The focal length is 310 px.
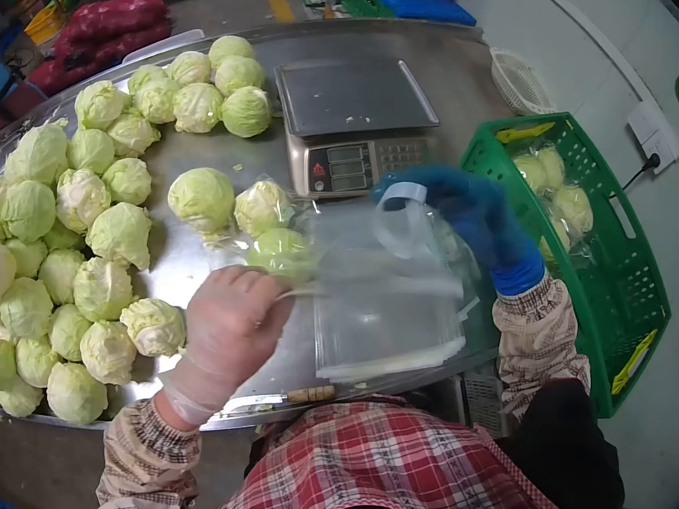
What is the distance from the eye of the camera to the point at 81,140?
0.45 m

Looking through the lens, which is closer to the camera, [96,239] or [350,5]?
[96,239]

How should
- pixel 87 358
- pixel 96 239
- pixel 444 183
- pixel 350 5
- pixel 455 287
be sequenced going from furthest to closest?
pixel 350 5, pixel 455 287, pixel 96 239, pixel 87 358, pixel 444 183

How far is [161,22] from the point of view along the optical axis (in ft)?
5.06

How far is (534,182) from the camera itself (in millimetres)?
635

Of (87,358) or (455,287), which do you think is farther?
(455,287)

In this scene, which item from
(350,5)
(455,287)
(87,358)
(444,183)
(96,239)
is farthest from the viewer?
(350,5)

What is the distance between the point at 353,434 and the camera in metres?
0.28

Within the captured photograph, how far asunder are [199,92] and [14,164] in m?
0.46

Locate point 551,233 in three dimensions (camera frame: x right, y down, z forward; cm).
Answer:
(37.0, -3.3, 44.2)

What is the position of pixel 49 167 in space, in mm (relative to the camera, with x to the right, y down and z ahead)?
(-575, -179, 402)

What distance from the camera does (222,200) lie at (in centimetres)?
53.7

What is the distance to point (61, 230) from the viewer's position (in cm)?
46.8

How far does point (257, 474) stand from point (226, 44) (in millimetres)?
894

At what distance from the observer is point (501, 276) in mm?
276

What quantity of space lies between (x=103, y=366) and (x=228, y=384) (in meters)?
0.35

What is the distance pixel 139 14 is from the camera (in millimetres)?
1279

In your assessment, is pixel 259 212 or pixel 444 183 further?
pixel 259 212

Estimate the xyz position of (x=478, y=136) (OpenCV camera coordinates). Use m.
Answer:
(0.284, -0.225, 0.537)

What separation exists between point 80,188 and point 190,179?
236 mm

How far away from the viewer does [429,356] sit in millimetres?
584

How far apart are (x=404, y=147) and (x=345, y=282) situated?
1.054 feet

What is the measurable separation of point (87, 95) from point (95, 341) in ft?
1.78
